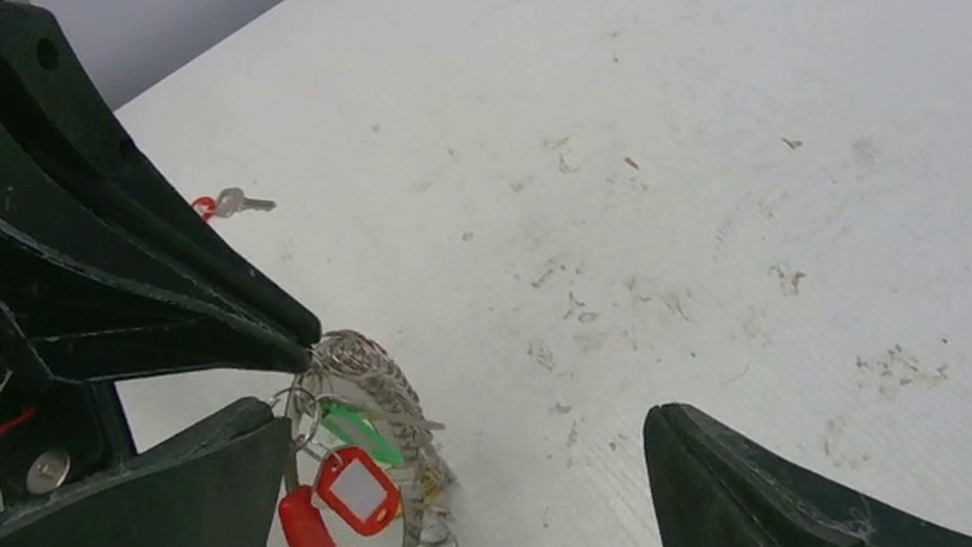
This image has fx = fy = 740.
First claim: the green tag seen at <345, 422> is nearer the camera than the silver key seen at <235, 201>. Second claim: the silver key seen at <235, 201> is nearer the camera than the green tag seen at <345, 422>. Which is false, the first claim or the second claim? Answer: The second claim.
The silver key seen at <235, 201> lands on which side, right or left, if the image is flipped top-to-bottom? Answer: Left.
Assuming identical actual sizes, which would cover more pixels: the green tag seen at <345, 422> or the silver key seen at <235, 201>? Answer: The green tag.
